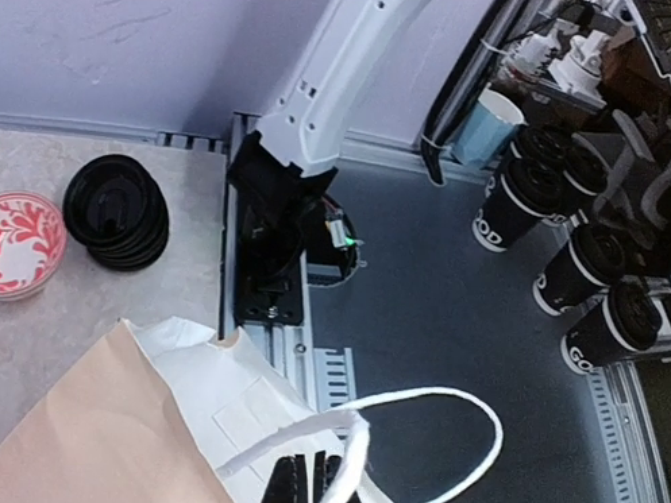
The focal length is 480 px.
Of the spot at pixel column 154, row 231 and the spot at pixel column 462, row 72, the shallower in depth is the spot at pixel column 154, row 231.
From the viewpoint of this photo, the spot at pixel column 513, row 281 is 621 millimetres away.
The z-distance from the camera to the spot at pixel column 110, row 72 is 547 millimetres.
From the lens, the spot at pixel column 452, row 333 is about 536 millimetres away.
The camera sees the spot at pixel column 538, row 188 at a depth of 550 millimetres.
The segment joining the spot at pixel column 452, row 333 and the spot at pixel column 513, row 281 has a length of 147 millimetres.
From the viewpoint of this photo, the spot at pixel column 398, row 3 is 290 millimetres away.
